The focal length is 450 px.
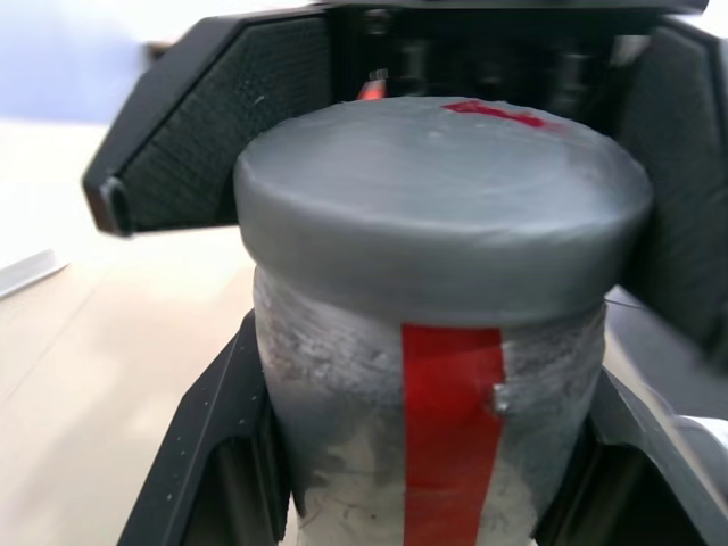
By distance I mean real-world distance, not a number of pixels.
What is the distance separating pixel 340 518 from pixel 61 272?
381 mm

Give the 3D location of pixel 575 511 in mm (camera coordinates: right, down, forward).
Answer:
(30, 33, 62)

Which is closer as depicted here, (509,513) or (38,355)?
(509,513)

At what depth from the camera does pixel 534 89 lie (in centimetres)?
8.9

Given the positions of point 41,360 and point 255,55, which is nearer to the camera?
point 255,55

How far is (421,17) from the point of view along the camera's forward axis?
88 mm

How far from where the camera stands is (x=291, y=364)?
0.187 feet

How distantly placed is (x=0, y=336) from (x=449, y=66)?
13.58 inches

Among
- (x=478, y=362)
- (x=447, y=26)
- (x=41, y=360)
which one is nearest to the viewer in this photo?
(x=478, y=362)

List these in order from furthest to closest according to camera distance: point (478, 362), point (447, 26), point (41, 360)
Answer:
point (41, 360) → point (447, 26) → point (478, 362)

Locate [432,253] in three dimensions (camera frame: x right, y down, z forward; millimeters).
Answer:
(8, -2, 52)

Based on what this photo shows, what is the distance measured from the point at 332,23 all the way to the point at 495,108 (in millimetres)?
34

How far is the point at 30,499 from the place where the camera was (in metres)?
0.212

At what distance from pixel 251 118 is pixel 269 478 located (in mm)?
50

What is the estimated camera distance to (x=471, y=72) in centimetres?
9.1

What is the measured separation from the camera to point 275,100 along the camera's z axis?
64 millimetres

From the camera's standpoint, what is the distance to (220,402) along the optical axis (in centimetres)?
6.2

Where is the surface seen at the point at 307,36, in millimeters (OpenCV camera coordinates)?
(-9, -38, 71)

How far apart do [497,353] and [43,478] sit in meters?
0.259

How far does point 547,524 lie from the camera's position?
65 millimetres

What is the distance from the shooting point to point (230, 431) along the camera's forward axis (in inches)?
2.28

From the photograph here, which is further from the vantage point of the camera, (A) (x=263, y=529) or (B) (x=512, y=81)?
(B) (x=512, y=81)

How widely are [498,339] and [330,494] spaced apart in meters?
0.032
